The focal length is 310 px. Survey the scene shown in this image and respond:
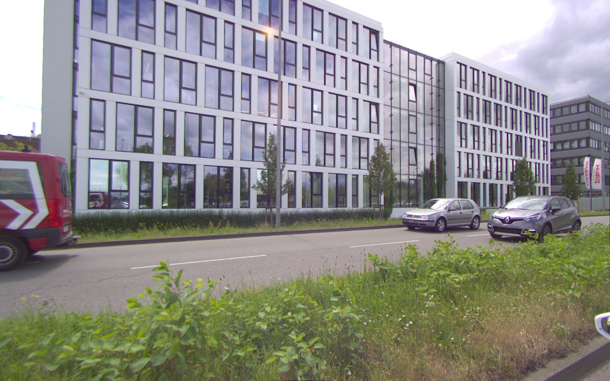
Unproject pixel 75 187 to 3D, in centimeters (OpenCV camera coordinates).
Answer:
(-499, -11, 673)

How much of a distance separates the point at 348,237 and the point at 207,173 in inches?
818

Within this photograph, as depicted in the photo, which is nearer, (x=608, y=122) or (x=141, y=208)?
(x=141, y=208)

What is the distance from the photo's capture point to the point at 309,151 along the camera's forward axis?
88.6ft

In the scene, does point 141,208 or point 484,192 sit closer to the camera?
point 141,208

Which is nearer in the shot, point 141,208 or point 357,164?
point 141,208

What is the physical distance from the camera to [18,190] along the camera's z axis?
6.32 m

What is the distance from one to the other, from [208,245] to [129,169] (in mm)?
14154

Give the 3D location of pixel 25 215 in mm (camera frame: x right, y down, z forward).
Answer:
(-5666, 428, 6283)

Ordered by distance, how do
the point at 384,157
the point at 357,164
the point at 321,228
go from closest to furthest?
the point at 321,228, the point at 384,157, the point at 357,164

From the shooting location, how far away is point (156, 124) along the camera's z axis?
817 inches

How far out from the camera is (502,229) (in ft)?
36.6

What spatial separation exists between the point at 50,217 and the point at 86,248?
2.23 m

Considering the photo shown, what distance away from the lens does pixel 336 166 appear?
2840 centimetres

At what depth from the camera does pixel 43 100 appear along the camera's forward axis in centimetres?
2242

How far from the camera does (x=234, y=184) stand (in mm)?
23485

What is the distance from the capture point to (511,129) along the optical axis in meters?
44.9

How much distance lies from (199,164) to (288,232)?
12.8 metres

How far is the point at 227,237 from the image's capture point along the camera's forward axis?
10692 mm

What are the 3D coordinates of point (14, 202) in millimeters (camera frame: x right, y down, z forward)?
(-5835, 191, 6230)

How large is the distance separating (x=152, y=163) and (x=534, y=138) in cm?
5341

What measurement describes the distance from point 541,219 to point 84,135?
2314 centimetres

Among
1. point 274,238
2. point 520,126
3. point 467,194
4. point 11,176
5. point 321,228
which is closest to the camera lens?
point 11,176
